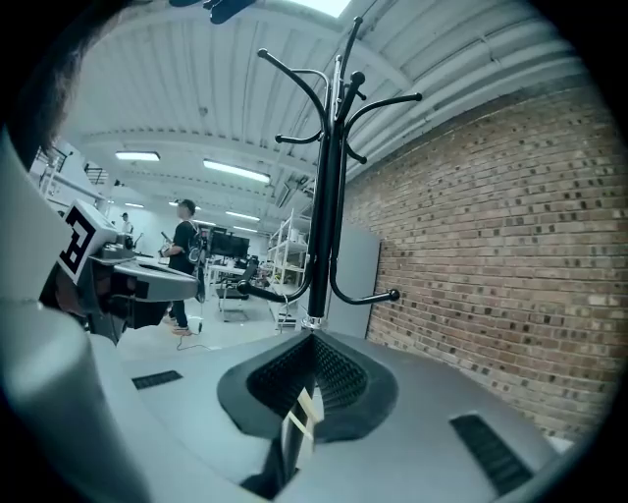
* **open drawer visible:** no
* **extra depth of the point at <369, 119> over the rack located at <329, 197>:** 1.19 m
* **sensor-to-point at <441, 167> distance:** 0.95 m
